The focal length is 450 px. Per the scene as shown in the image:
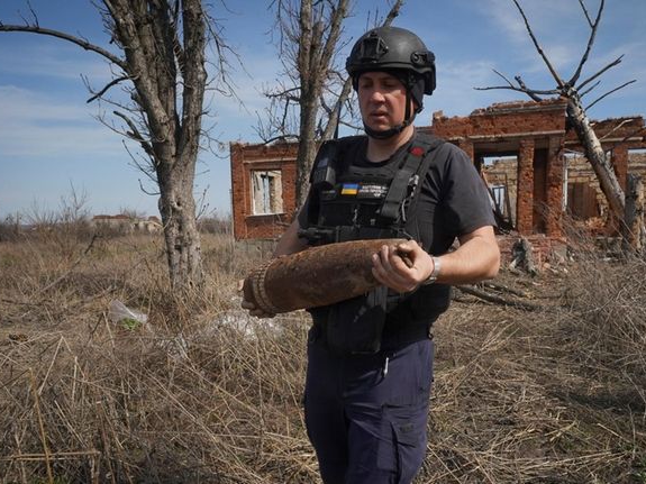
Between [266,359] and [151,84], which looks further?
[151,84]

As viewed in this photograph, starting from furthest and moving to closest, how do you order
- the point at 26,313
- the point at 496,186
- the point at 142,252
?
1. the point at 496,186
2. the point at 142,252
3. the point at 26,313

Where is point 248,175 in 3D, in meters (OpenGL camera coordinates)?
(-2.91, 2.65, -18.38)

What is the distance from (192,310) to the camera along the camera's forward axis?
196 inches

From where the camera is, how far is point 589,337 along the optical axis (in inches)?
160

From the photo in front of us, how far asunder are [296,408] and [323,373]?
1938 mm

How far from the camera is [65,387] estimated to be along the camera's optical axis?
250cm

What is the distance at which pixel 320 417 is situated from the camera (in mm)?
1428

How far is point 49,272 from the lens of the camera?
8445mm

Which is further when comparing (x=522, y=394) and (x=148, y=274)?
(x=148, y=274)

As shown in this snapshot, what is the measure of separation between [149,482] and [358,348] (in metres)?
1.70

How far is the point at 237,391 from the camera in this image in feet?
11.1

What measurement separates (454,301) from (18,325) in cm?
530

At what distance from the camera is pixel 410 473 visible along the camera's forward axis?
1.29m

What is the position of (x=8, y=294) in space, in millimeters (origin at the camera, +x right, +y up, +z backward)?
(-4659, -788, -7195)

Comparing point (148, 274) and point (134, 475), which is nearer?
point (134, 475)

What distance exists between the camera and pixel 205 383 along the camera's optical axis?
338 centimetres

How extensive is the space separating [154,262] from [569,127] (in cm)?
1149

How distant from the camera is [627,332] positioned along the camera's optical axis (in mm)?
3836

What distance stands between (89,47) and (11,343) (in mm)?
4727

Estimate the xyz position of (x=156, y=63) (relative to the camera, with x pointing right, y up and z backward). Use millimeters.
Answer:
(-2381, 2583, -6781)

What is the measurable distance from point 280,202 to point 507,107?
12457 mm

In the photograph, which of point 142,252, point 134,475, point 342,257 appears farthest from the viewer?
point 142,252
